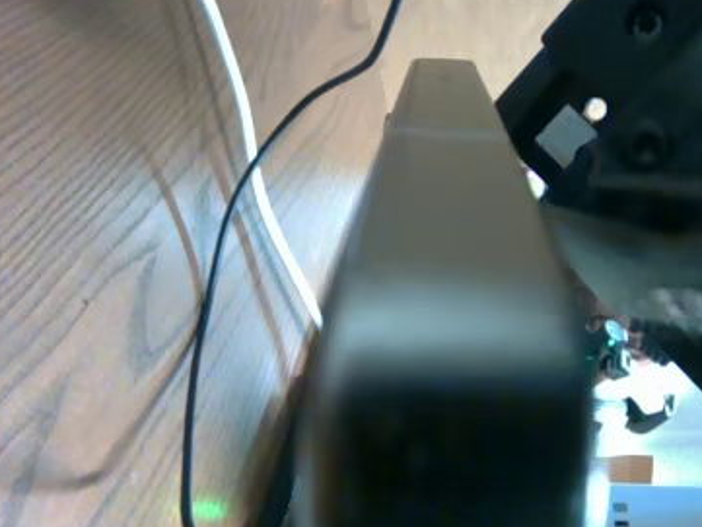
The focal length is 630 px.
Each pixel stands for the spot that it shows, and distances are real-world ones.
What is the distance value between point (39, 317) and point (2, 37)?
11.0cm

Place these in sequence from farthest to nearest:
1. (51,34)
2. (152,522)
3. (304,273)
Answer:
(304,273)
(152,522)
(51,34)

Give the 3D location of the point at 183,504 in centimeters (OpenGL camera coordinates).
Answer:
(-8.9, -13.1, -36.1)

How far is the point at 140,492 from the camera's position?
1.076 feet

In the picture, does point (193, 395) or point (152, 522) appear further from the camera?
point (193, 395)

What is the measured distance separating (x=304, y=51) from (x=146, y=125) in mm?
256

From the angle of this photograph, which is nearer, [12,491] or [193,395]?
[12,491]

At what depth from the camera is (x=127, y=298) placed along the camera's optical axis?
1.052 feet

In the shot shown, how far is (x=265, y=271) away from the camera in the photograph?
0.469 metres

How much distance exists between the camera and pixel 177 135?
0.366 metres

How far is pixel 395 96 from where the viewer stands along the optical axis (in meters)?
0.811

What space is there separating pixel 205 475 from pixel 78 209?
0.177 m

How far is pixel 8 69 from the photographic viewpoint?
0.255m

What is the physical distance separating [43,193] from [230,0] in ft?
0.726

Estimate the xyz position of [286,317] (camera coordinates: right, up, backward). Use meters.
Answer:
(-0.048, -0.042, -0.501)

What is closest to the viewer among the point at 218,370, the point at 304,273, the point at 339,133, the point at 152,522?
the point at 152,522

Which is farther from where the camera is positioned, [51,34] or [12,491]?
[51,34]

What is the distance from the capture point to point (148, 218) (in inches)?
13.33

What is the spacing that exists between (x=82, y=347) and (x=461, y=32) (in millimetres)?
602

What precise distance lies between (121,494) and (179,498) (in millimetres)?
51

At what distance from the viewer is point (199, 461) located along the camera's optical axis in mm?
378

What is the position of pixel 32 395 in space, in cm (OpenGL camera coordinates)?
(-12.4, -5.2, -26.5)

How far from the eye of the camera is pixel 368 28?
2.483 ft
